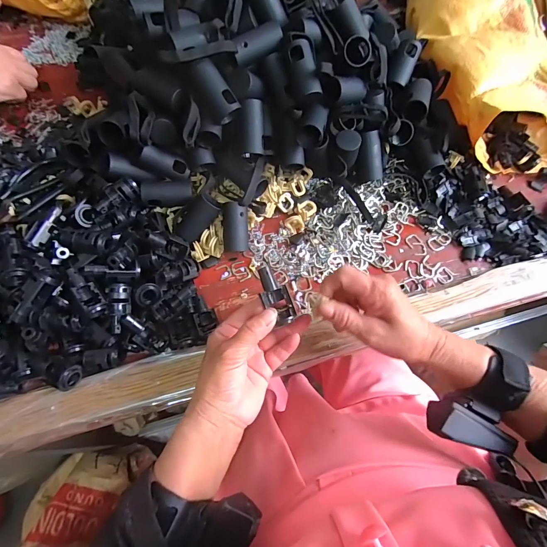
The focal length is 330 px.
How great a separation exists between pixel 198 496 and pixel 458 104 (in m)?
0.519

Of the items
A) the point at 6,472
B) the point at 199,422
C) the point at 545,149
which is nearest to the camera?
the point at 199,422

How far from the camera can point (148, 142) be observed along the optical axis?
1.251 ft

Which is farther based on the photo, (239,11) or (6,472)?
(6,472)

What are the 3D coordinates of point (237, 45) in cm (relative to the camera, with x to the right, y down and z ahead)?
(-3.9, -24.7, 36.0)

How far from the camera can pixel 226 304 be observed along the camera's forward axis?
0.402 meters

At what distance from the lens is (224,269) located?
420 millimetres

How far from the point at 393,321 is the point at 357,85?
0.997ft

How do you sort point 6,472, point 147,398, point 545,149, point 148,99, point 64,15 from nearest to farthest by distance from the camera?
point 147,398 → point 148,99 → point 545,149 → point 64,15 → point 6,472

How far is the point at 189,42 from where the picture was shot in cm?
36.4

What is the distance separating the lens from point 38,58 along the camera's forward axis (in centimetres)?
56.2

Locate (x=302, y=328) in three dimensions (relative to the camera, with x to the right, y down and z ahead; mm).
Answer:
(27, 52, 310)

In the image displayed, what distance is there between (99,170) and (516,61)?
0.565 meters

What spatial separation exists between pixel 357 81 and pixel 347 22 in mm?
67

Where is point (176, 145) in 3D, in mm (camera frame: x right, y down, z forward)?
(-117, -155, 401)

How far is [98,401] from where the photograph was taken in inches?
13.38

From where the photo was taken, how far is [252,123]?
38.8 centimetres

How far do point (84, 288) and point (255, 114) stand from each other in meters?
0.271

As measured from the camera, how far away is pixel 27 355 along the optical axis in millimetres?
344

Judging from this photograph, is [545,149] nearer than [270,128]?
No

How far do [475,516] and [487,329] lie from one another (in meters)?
1.023

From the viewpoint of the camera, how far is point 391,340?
0.901 feet

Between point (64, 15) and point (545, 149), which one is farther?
point (64, 15)
